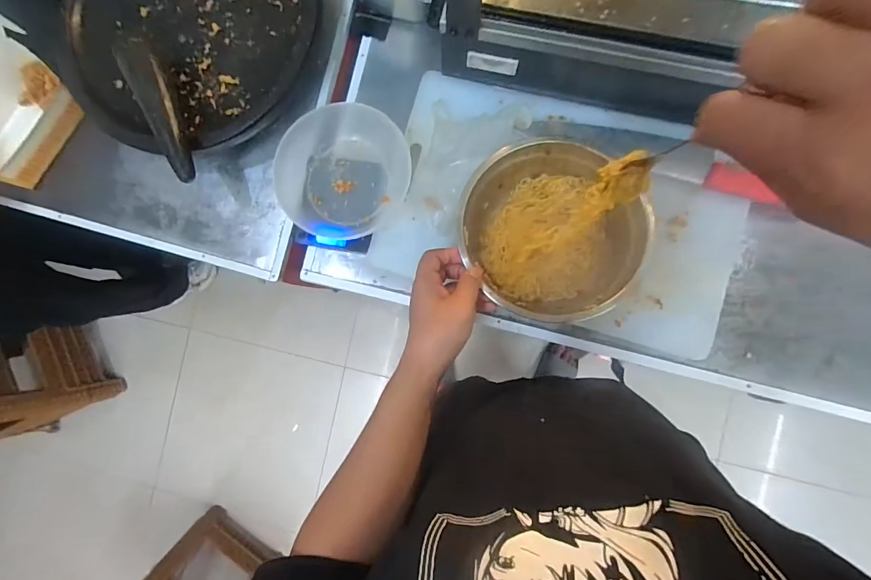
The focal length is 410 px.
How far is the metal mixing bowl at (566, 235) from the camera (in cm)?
49.7
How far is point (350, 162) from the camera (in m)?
0.520
